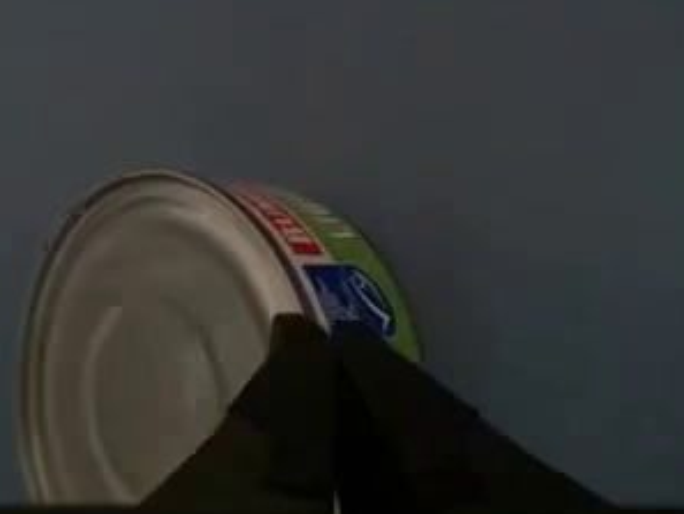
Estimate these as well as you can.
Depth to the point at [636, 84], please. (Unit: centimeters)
17.6 cm
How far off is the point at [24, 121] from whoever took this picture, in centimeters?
19.2 cm
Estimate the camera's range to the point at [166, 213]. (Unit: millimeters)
129 mm
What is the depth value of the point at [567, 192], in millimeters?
176 mm
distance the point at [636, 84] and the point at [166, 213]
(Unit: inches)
4.5 in
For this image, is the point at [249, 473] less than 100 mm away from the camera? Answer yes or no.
yes
